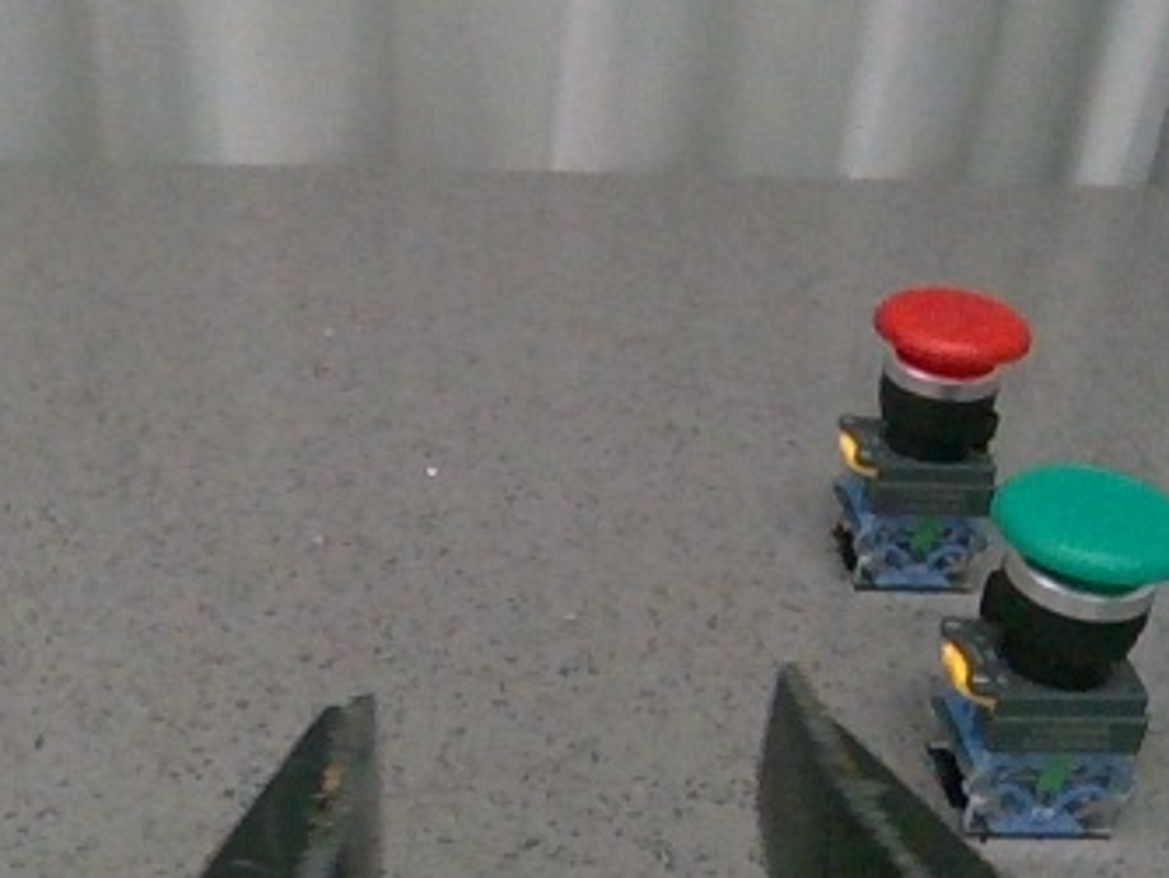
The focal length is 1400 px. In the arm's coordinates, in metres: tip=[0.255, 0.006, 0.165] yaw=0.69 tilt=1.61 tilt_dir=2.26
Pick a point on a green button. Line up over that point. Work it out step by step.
Green button: at (1100, 529)
Going straight down, the gripper lands: below the picture
Gap right in the picture ≈ 0.121 m
Gap up in the picture ≈ 0.144 m
Picture right, in the arm's axes = (cos(yaw), sin(yaw)) = (cos(0.69), sin(0.69)) = (0.771, 0.637)
Picture up, in the arm's axes = (-sin(yaw), cos(yaw)) = (-0.637, 0.771)
Move = gap right × picture right + gap up × picture up = 0.121 × (0.771, 0.637) + 0.144 × (-0.637, 0.771) = (0.002, 0.188) m
Goal = tip + move = (0.255, 0.006) + (0.002, 0.188) = (0.257, 0.194) m
Distance to move = √(0.002² + 0.188²) = 0.188 m
Lined up before moving (within 0.02 m)? 0.188 ≥ 0.02, so no
